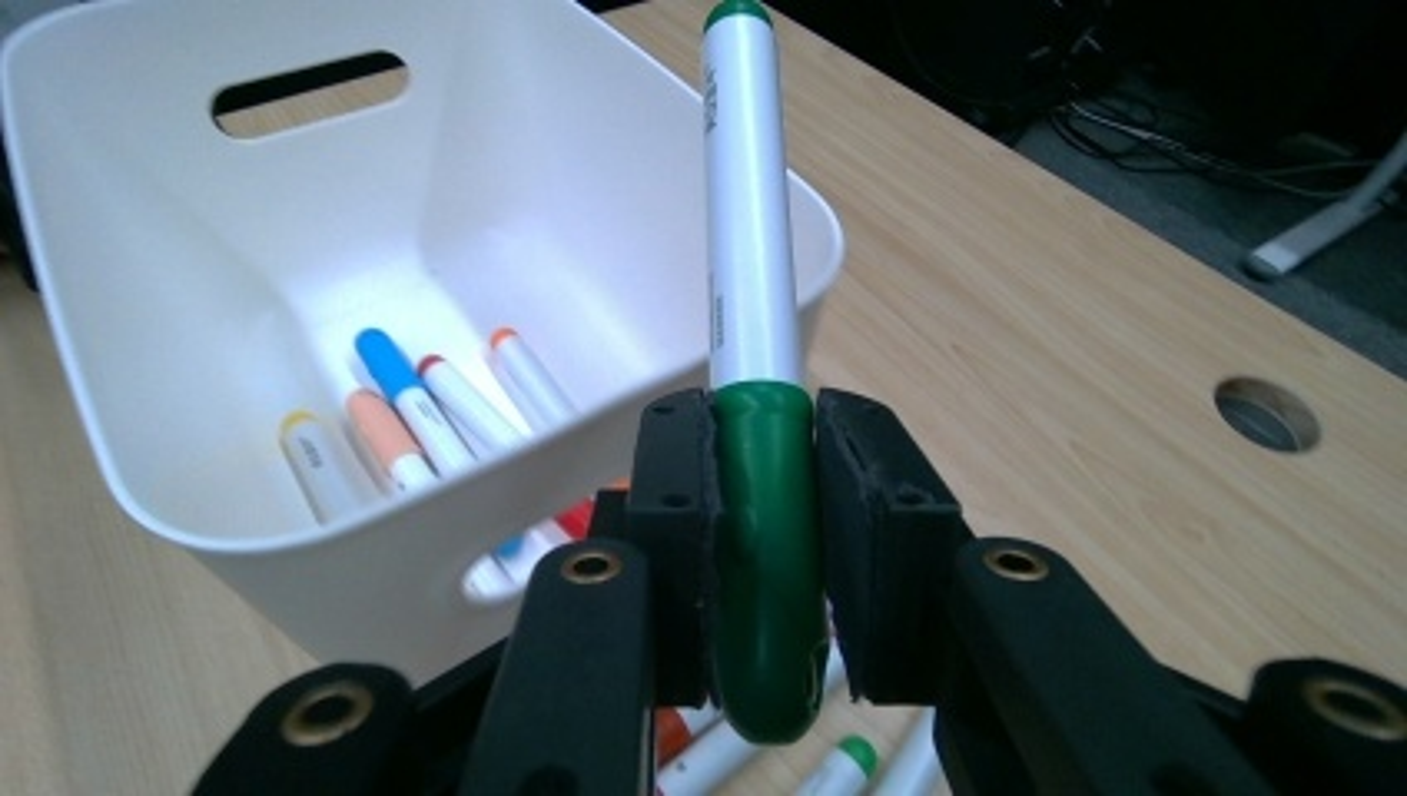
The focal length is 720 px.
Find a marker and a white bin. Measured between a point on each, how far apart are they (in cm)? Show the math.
Marker: pixel (768, 648), depth ≈ 8.4 cm
White bin: pixel (476, 207), depth ≈ 38.4 cm
Difference in the image plane ≈ 18.3 cm
Depth difference = 38.4 − 8.4 = 30.0 cm
Distance = √(difference in the image plane² + depth difference²) = √(18.3² + 30.0²) = 35.1 cm
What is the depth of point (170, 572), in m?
0.278
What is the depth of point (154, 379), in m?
0.205
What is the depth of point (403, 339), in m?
0.353
